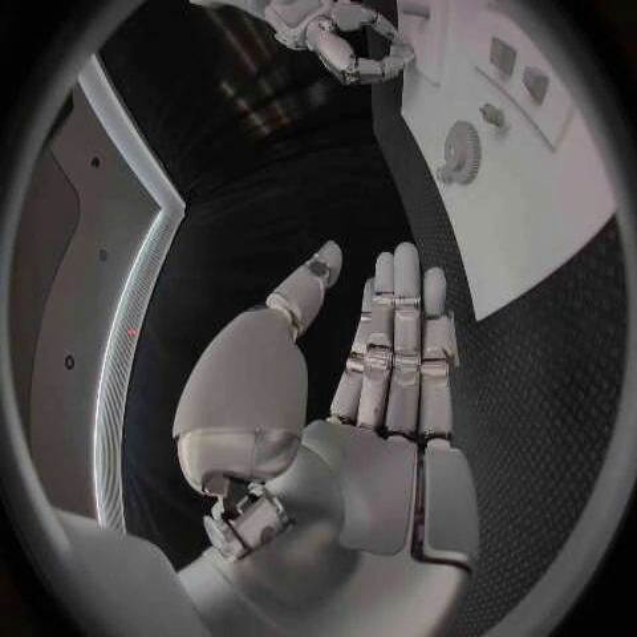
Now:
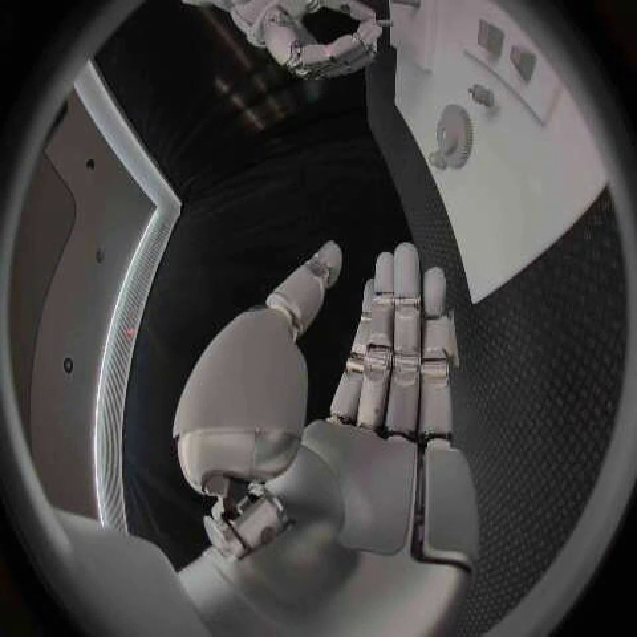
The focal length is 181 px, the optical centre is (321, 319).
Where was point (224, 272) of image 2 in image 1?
[227, 275]
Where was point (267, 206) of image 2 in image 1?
[271, 210]
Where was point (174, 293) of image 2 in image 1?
[176, 295]
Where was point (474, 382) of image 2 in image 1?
[475, 397]
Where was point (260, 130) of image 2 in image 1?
[266, 134]
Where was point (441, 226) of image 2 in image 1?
[446, 240]
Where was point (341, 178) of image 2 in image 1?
[345, 184]
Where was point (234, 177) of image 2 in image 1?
[238, 180]
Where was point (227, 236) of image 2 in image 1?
[230, 240]
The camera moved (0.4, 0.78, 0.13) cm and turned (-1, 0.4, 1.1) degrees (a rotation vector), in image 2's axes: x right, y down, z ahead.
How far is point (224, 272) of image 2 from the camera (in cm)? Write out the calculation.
Match in image 1: (227, 275)
Lens distortion: too large to triangulate
Estimated depth ≈ 95.4 cm
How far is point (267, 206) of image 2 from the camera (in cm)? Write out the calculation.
Match in image 1: (271, 210)
Lens distortion: too large to triangulate
Estimated depth ≈ 105.5 cm
